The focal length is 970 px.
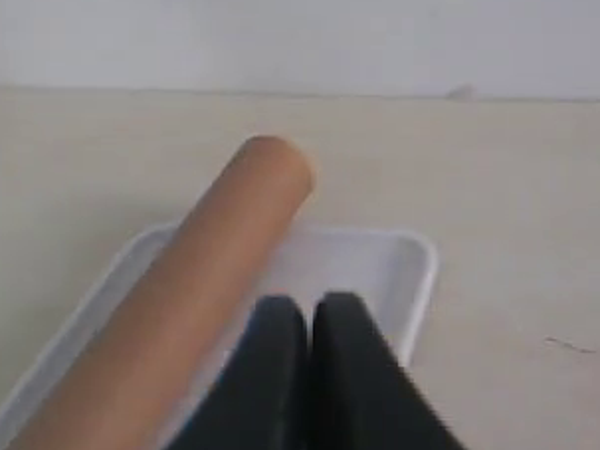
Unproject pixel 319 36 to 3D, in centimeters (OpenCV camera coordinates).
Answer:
(1.4, -13.7, 70.3)

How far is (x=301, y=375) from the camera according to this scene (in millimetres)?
98

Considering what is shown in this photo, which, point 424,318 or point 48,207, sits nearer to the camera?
point 424,318

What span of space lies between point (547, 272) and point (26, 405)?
0.898 feet

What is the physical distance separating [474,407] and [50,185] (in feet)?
1.225

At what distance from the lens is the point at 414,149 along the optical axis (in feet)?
2.138

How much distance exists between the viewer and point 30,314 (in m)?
0.578

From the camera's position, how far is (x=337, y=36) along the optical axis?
2.288 ft

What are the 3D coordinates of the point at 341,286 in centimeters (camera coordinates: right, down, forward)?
(2.3, 3.3, 54.3)

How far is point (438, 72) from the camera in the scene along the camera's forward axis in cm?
68.5

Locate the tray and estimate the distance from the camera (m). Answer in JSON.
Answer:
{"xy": [369, 260], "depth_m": 0.555}

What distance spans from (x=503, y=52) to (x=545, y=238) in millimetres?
167

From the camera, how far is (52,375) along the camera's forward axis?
1.695 ft

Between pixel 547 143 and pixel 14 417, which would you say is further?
pixel 547 143

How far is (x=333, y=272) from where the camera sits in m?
0.554

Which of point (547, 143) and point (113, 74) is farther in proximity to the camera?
point (113, 74)

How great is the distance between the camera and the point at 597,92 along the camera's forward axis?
652 mm

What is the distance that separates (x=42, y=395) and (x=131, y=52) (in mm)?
353
